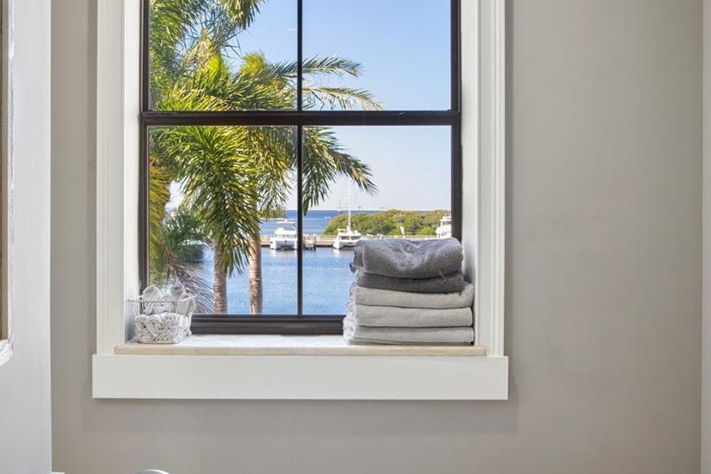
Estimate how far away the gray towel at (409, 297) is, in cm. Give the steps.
Opposite edges: (349, 297), (473, 296)
Real size ~ 38.7 cm
Apparent size = sqrt((473 - 349)**2 + (297 - 296)**2) = 124 px
Focal length ~ 820 px
Distance = focal length * real size / apparent size = 820 * 38.7 / 124 = 255.9 cm
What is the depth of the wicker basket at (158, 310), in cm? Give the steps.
Opposite edges: (129, 304), (196, 304)
Real size ~ 20.9 cm
Apparent size = 196 - 129 = 67 px
Distance = focal length * real size / apparent size = 820 * 20.9 / 67 = 255.8 cm
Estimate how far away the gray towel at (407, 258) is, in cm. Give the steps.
Opposite edges: (353, 257), (464, 259)
Real size ~ 34.3 cm
Apparent size = sqrt((464 - 353)**2 + (259 - 257)**2) = 111 px
Distance = focal length * real size / apparent size = 820 * 34.3 / 111 = 253.4 cm
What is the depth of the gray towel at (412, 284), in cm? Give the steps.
Opposite edges: (356, 282), (468, 283)
Real size ~ 35.1 cm
Apparent size = sqrt((468 - 356)**2 + (283 - 282)**2) = 112 px
Distance = focal length * real size / apparent size = 820 * 35.1 / 112 = 257.0 cm
